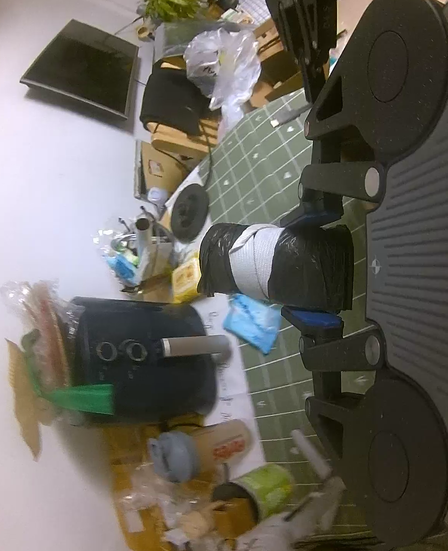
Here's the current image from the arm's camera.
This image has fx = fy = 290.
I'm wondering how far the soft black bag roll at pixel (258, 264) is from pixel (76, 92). 50.7 inches
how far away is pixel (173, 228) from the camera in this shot 29.1 inches
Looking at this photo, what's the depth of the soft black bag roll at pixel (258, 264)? 5.8 inches
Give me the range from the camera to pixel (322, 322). 4.4 inches
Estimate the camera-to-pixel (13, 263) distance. 26.4 inches
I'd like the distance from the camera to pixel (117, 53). 48.3 inches
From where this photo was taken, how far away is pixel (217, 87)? 27.0 inches
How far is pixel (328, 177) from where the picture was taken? 3.3 inches
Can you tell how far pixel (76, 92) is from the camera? 36.4 inches
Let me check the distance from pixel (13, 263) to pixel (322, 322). 34.0 inches
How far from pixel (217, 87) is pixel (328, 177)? 31.1 inches
